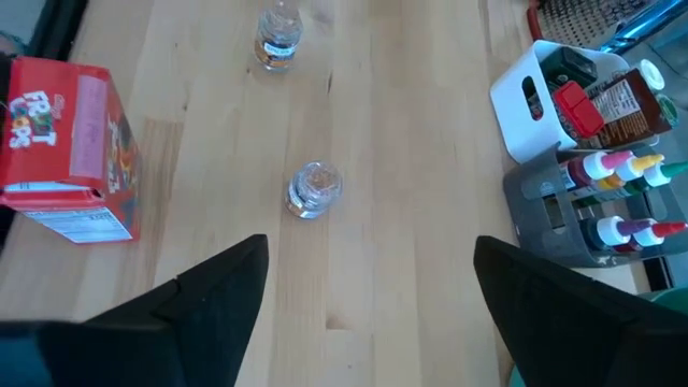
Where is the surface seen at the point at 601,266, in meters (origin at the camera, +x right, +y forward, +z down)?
(0.255, 0.339, 0.073)

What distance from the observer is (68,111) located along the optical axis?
0.17 metres

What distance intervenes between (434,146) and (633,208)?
321 millimetres

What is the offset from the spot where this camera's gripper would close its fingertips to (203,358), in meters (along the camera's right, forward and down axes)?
(-0.038, -0.041, 0.014)

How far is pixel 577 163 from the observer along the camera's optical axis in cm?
37.8

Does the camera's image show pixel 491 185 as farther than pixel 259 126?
Yes

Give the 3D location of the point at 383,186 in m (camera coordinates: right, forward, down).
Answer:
(0.044, 0.372, -0.006)

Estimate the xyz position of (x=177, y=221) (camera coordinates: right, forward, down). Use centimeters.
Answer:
(-13.5, 28.7, 2.5)

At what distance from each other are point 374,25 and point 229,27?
18.2 centimetres

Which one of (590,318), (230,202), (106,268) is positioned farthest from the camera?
(230,202)

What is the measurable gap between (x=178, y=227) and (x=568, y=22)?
615mm

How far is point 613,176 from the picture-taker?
1.247ft

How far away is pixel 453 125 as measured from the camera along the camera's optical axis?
43.8 cm

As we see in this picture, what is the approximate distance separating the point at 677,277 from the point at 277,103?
0.59 metres

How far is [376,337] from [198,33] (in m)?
0.34

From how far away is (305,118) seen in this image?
36.3cm

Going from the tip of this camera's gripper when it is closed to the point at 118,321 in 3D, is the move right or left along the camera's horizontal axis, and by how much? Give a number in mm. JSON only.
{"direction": "left", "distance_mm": 47}

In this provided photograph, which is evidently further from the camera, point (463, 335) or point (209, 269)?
point (463, 335)

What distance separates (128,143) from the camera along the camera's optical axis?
23.8 cm

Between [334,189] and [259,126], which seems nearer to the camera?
[334,189]

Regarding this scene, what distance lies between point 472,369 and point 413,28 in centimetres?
41.6

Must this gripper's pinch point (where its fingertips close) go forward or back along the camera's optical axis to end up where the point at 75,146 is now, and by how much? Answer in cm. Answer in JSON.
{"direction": "forward", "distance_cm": 5.5}

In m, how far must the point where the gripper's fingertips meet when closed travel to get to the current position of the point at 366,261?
0.23

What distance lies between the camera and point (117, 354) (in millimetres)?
45

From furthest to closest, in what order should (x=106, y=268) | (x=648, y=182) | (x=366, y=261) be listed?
(x=648, y=182) → (x=366, y=261) → (x=106, y=268)

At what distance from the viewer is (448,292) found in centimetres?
36.1

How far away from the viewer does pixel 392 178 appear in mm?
380
